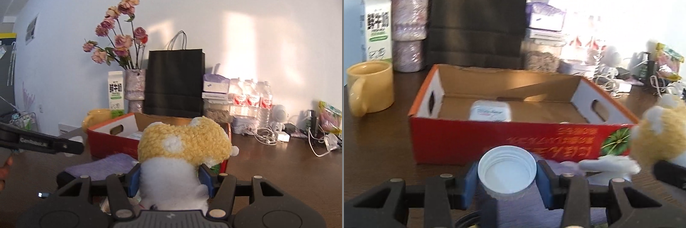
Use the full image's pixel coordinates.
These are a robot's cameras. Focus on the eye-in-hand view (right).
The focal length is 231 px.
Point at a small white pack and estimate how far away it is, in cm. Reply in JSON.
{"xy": [490, 111], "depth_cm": 34.4}
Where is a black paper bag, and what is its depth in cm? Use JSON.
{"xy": [478, 11], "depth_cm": 57.3}
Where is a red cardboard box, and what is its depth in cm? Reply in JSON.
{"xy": [460, 140], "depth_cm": 27.0}
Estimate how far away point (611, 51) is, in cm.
74.7
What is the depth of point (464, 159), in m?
0.286
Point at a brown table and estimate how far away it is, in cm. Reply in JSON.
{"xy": [355, 150], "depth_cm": 28.1}
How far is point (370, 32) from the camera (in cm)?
47.5
